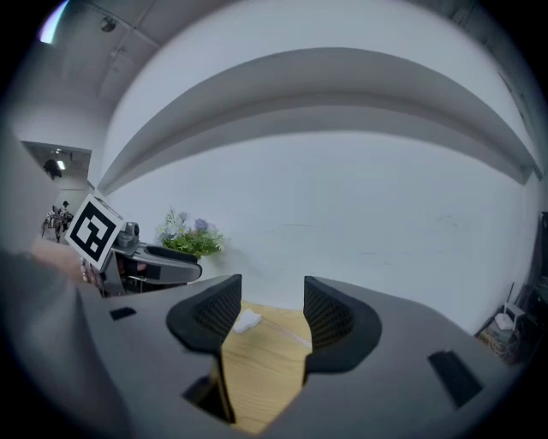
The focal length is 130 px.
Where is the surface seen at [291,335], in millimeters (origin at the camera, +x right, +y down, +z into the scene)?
(49, 337, 285)

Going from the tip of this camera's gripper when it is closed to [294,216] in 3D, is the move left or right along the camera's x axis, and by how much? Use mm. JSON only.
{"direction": "right", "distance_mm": 68}

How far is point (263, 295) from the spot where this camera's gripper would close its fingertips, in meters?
0.39

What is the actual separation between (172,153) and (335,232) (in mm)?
804

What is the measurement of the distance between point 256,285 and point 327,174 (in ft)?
1.42

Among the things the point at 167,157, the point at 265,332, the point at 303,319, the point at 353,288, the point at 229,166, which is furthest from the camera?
the point at 167,157

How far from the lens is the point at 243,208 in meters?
0.42

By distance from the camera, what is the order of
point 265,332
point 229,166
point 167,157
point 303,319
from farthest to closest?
point 167,157, point 229,166, point 303,319, point 265,332

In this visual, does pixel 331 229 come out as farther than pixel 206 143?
No

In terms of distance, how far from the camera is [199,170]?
1.540ft

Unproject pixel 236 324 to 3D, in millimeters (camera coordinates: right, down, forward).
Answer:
(-116, 334, 321)

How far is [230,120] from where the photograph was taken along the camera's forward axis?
41.5cm

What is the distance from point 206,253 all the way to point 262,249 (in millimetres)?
173

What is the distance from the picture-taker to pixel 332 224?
351mm

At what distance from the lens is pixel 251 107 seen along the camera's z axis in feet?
1.28

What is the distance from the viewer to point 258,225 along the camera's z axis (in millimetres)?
412

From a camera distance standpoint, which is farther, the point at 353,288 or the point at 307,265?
the point at 307,265

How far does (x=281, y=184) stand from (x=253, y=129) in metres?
0.23

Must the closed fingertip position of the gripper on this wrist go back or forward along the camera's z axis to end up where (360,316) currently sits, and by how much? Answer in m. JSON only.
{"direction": "back", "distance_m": 0.065}

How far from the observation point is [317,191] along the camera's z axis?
358 mm

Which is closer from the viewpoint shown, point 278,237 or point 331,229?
point 331,229

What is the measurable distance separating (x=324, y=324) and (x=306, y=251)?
0.32m

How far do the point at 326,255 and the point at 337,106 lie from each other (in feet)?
1.56

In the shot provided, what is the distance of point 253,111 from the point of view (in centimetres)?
38.8

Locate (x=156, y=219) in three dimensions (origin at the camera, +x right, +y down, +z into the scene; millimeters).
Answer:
(-671, 21, 582)

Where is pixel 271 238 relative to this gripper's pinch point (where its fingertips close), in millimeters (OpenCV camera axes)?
(-1, 18, 296)

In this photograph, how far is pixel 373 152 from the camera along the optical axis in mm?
303
